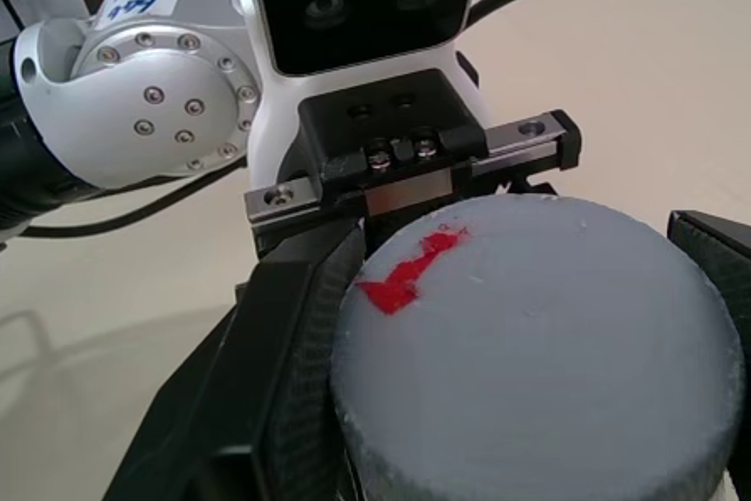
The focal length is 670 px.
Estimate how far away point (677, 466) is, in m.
0.064
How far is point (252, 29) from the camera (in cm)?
13.5
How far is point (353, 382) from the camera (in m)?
0.074
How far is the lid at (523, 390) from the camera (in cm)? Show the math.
Physical size: about 4.4 cm
Endpoints: (333, 390), (743, 390)
Apparent size = 743 - 333 = 410 px
Distance = focal length * physical size / apparent size = 670 * 4.4 / 410 = 7.2 cm
